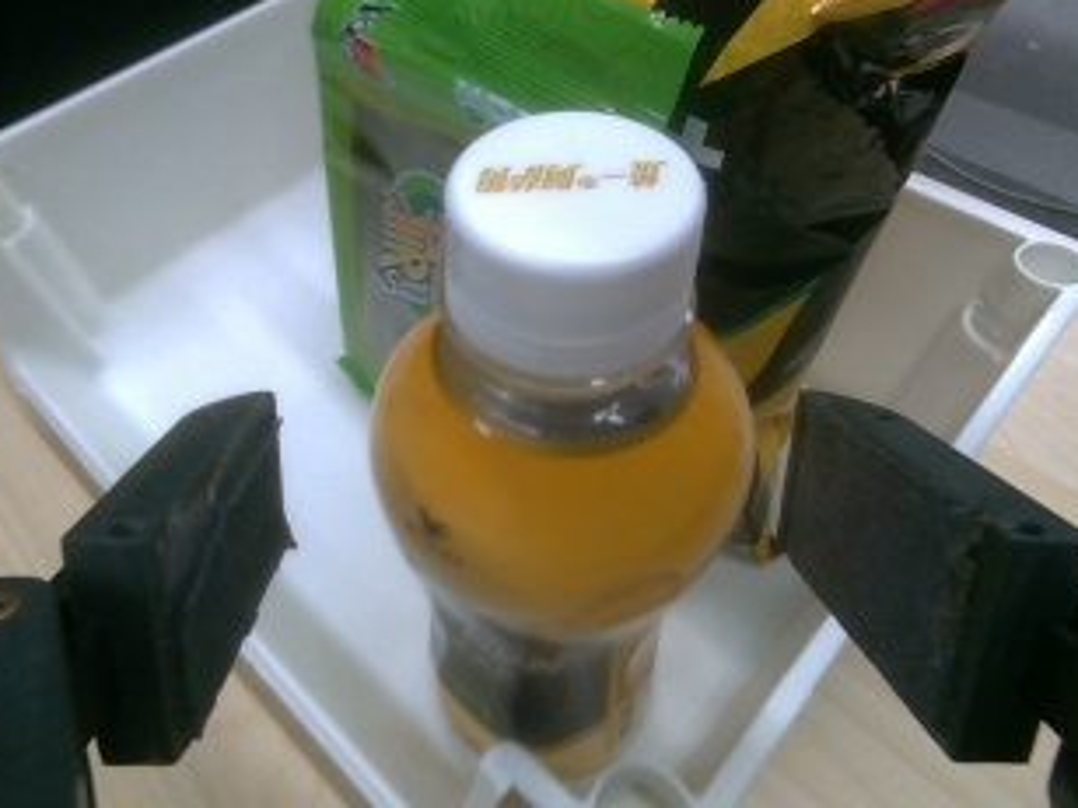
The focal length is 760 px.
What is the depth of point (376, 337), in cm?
25.3
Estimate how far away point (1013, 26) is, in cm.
160.1
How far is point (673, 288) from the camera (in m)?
0.084
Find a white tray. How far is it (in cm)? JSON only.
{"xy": [138, 204], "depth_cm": 30.4}
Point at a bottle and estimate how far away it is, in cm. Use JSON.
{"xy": [565, 431], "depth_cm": 9.7}
